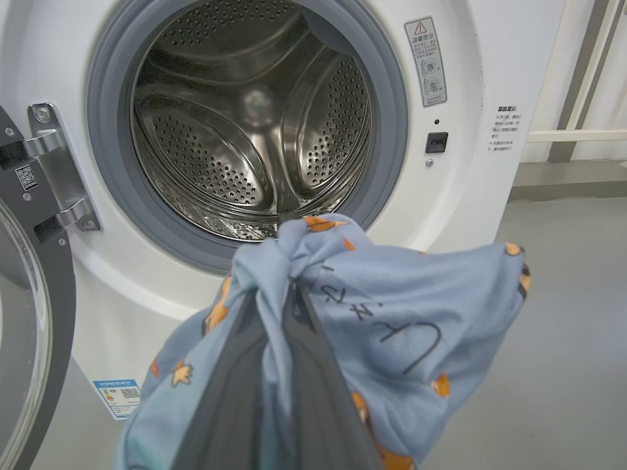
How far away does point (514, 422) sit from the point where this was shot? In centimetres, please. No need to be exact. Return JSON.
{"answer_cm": 55}
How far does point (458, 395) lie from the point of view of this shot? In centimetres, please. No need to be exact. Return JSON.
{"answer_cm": 12}
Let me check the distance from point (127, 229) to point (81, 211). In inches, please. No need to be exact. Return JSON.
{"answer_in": 2}
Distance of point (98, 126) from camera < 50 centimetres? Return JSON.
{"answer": true}
